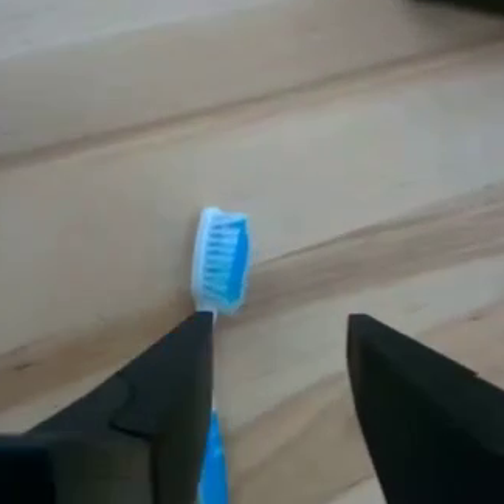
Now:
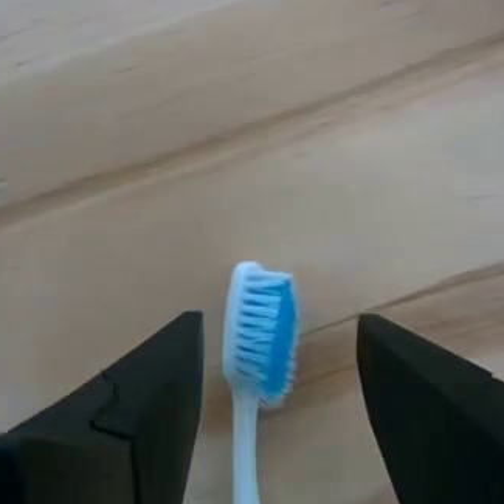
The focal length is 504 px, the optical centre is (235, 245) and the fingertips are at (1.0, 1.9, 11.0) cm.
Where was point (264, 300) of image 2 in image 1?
[226, 233]
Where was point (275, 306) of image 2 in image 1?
[234, 238]
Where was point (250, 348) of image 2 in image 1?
[214, 269]
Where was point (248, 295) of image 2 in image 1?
[214, 230]
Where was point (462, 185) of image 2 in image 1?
[360, 165]
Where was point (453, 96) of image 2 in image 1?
[356, 102]
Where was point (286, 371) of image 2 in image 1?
[240, 286]
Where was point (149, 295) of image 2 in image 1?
[129, 229]
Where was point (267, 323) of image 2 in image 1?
[228, 250]
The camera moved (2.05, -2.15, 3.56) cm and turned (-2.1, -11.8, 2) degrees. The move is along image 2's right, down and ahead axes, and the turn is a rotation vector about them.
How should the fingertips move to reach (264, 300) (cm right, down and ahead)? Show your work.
Match in image 1: (226, 233)
Lens distortion: small
Without the rotation = (226, 233) rotated by (2.1, 11.8, -2) degrees = (330, 213)
Shift in y = 213 − 300 = -87 px
Pixels from centre = 213 − 245 = -32 px
Depth = (focal length × move down − pixels from centre × move ahead) / shift = (504 × (-2.15) − (-32) × 3.56) / (-87) = (-1083.6 − (-113.92)) / (-87) = -969.68 / (-87) = 11.1 cm
Right of the camera = (x − centre x) × depth / focal length = (264 − 235) × 11.1 / 504 = 0.6 cm
Down from the camera = (y − centre y) × depth / focal length = (300 − 245) × 11.1 / 504 = 1.2 cm
From the fingertips = (right, down, depth) − fingertips = (0.6, 1.2, 11.1) − (1.0, 1.9, 11.0) = (-0.4, -0.7, 0.1) cm
Is that point where the fingertips would close? yes
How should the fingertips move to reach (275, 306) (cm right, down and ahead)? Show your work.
Match in image 1: (234, 238)
Lens distortion: small
Without the rotation = (234, 238) rotated by (2.1, 11.8, -2) degrees = (339, 217)
Shift in y = 217 − 306 = -89 px
Pixels from centre = 217 − 245 = -28 px
Depth = (focal length × move down − pixels from centre × move ahead) / shift = (504 × (-2.15) − (-28) × 3.56) / (-89) = (-1083.6 − (-99.68)) / (-89) = -983.92 / (-89) = 11.1 cm
Right of the camera = (x − centre x) × depth / focal length = (275 − 235) × 11.1 / 504 = 0.9 cm
Down from the camera = (y − centre y) × depth / focal length = (306 − 245) × 11.1 / 504 = 1.3 cm
From the fingertips = (right, down, depth) − fingertips = (0.9, 1.3, 11.1) − (1.0, 1.9, 11.0) = (-0.1, -0.6, 0.1) cm
Is that point where the fingertips would close? yes
